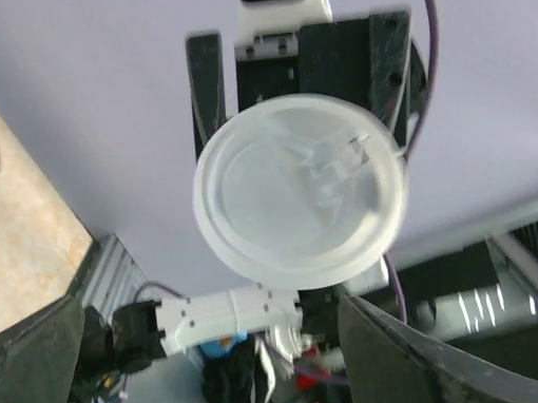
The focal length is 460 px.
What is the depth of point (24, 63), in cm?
77.2
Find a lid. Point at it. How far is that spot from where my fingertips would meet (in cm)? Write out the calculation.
Where the fingertips would meet: at (207, 303), depth ≈ 14.9 cm
Lid: at (301, 165), depth ≈ 19.8 cm
Forward = object depth − fingertip depth = 19.8 − 14.9 = 4.9 cm
Right of the fingertips ≈ 4.0 cm
Down from the fingertips ≈ -5.3 cm
Distance = √(forward² + right² + down²) = √(4.9² + 4.0² + (-5.3)²) = 8.3 cm
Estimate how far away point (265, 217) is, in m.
0.207
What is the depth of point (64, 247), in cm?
76.6
